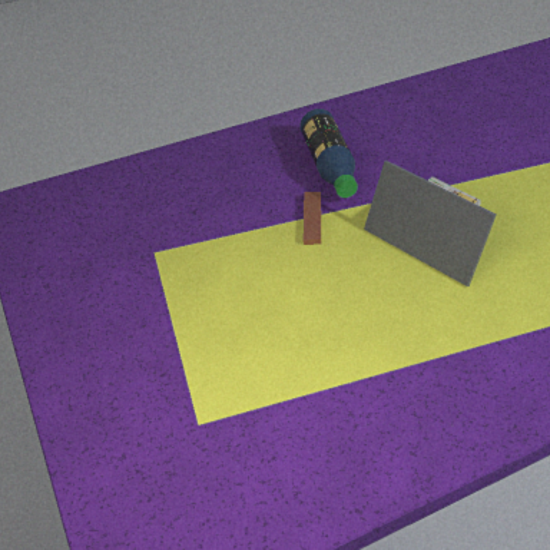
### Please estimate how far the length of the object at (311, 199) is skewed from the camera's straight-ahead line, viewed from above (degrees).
6

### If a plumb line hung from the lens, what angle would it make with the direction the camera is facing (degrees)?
47

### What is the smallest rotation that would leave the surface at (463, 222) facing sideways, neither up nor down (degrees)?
25

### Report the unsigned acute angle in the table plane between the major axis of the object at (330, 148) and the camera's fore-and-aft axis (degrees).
8

